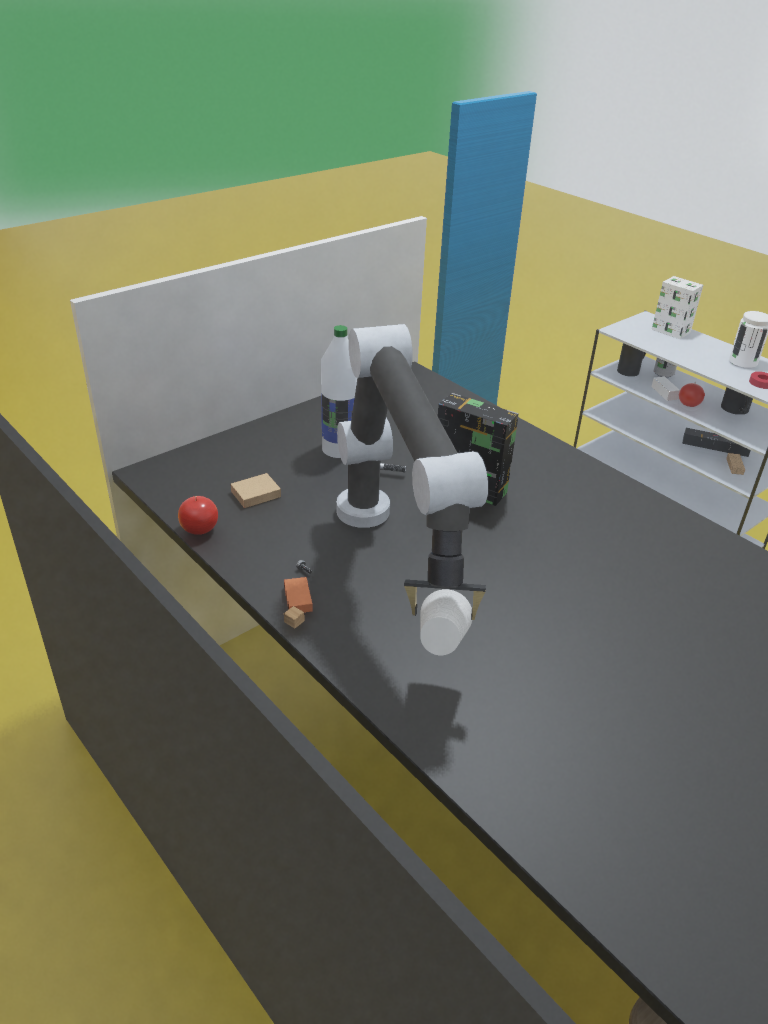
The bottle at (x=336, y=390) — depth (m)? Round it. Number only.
1.9
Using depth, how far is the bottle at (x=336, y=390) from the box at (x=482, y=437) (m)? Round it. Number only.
0.4
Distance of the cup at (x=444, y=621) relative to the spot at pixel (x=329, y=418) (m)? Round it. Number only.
0.8
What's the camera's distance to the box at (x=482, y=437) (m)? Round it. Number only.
1.8
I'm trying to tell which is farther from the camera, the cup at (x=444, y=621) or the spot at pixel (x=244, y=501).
spot at pixel (x=244, y=501)
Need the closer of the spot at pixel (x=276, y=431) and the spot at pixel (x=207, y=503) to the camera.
spot at pixel (x=207, y=503)
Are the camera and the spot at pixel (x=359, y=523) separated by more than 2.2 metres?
No
